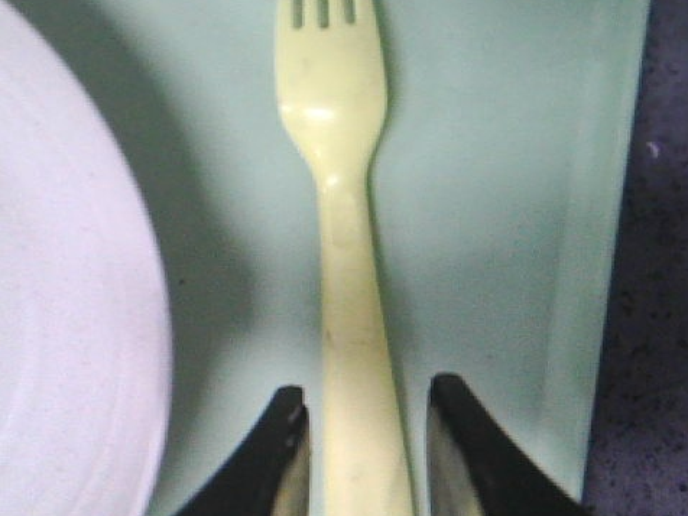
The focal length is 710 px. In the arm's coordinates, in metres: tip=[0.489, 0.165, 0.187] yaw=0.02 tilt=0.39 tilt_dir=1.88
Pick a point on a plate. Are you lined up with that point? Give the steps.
Plate: at (39, 321)
Spot straight below the gripper: (408, 370)
Gap right in the picture ≈ -0.091 m
Gap up in the picture ≈ 0.015 m
Picture right, in the arm's axes = (cos(yaw), sin(yaw)) = (cos(0.02), sin(0.02)) = (1.000, 0.020)
Picture up, in the arm's axes = (-sin(yaw), cos(yaw)) = (-0.020, 1.000)
Move = gap right · picture right + gap up · picture up = -0.091 · (1.000, 0.020) + 0.015 · (-0.020, 1.000) = (-0.091, 0.013) m
New position = tip + move = (0.489, 0.165) + (-0.091, 0.013) = (0.398, 0.178) m
Length of the move = √((-0.091)² + 0.013²) = 0.092 m
Lined up (within 0.02 m)? 0.092 ≥ 0.02, so no
